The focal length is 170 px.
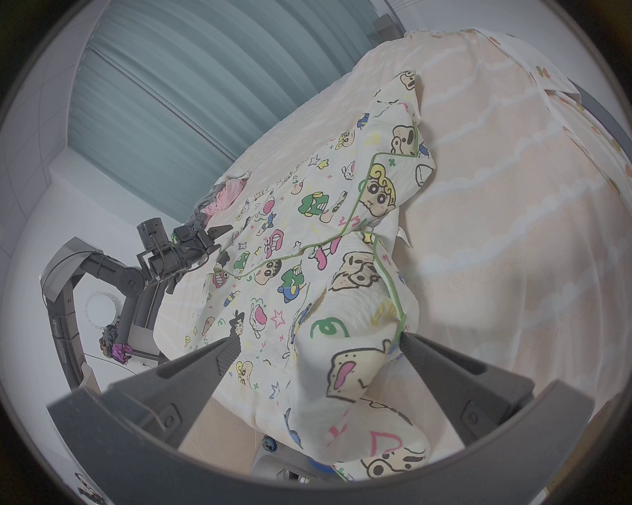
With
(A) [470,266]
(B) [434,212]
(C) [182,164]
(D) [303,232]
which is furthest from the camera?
(C) [182,164]

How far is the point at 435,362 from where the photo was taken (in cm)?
5.4

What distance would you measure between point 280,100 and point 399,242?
155.6 centimetres

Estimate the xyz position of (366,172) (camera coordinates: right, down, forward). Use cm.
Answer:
(5.0, -7.9, 15.3)

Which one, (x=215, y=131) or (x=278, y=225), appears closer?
(x=278, y=225)

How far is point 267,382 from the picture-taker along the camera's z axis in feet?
0.564

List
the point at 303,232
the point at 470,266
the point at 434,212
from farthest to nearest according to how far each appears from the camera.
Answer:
the point at 303,232
the point at 434,212
the point at 470,266

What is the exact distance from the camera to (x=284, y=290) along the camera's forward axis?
0.702 ft

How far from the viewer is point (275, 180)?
1.424ft

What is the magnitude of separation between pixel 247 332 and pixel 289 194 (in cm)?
25.0

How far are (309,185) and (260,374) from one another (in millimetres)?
294

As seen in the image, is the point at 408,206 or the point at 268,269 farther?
the point at 268,269

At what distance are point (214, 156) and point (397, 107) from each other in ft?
6.179

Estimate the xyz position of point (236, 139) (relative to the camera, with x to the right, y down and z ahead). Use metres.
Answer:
(-0.734, -1.049, 1.308)

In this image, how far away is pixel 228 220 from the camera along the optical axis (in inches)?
21.45

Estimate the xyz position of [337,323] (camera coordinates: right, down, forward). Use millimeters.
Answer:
(12, 38, 87)

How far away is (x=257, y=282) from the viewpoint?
261 millimetres

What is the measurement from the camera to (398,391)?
10.1 cm

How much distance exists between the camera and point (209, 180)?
64.64 inches

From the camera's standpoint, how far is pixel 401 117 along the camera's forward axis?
13.3cm

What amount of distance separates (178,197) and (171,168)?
1.493ft

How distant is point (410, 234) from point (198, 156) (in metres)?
2.031
